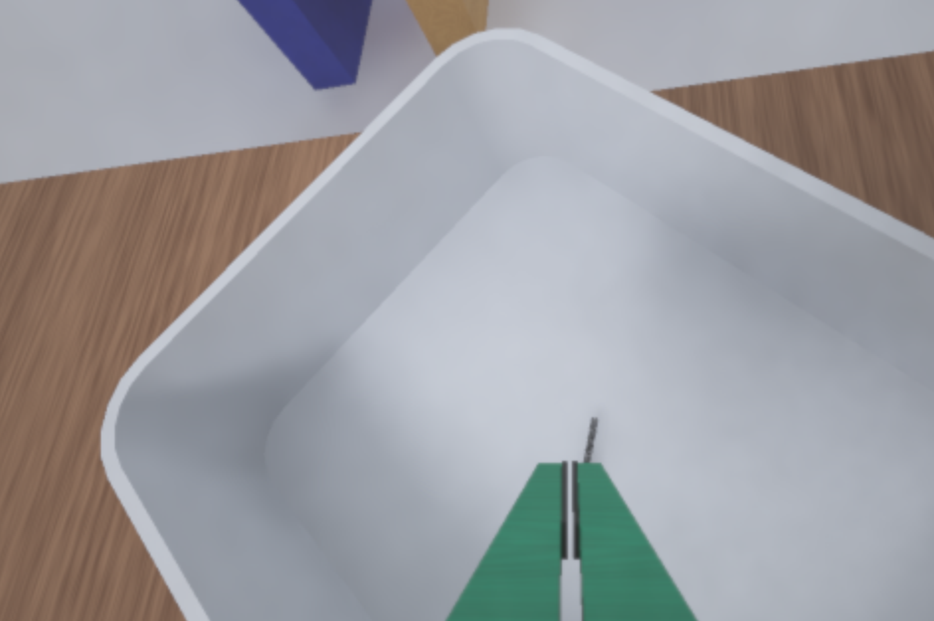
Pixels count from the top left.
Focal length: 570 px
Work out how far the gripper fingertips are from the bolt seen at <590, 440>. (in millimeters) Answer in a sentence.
The distance from the fingertips to the bolt seen at <590, 440> is 64 mm.
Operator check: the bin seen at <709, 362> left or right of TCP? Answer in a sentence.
The bin seen at <709, 362> is positioned to the gripper's right.
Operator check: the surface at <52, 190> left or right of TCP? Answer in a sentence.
The side of the gripper that the surface at <52, 190> is on is the left.
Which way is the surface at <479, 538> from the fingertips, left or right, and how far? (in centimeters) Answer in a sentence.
The sideways correction needed to align the end effector with the surface at <479, 538> is 3.1 cm left.
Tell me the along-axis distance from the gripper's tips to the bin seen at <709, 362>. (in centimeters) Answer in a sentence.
The fingertips would draw level with the bin seen at <709, 362> after a forward move of 7.1 cm.
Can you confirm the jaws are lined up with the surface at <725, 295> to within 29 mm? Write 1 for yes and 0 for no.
0
